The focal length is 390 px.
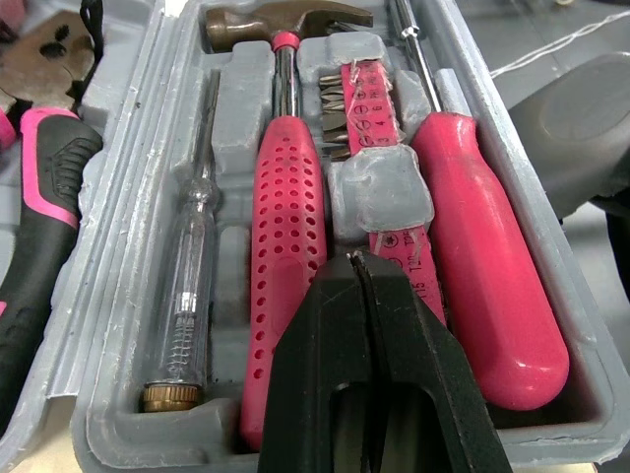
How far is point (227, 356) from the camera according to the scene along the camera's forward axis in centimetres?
10.3

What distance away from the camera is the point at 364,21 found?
170 mm

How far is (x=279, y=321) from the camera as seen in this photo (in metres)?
0.092

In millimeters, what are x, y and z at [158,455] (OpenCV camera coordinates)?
(-33, 46, 81)

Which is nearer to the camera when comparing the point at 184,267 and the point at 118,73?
the point at 184,267

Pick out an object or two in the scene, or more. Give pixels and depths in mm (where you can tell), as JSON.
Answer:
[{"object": "pink screwdriver", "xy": [482, 267], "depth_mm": 95}, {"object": "clear tester", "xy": [192, 267]}, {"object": "hammer", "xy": [290, 197], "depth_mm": 111}]

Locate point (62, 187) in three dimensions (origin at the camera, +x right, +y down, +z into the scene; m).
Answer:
(-0.076, -0.015, 0.114)

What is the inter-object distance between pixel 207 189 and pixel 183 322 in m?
0.043

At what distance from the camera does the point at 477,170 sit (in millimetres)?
113

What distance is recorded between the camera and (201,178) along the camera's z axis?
0.125 m

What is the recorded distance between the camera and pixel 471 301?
93mm

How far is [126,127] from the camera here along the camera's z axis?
0.127 metres

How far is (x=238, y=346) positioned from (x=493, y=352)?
0.207ft

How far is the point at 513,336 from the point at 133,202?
105mm

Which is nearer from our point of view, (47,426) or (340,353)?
(340,353)

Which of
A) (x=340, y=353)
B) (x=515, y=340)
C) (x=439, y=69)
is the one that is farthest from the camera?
(x=439, y=69)

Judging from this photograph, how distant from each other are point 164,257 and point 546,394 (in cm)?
10.0

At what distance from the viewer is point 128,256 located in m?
0.102
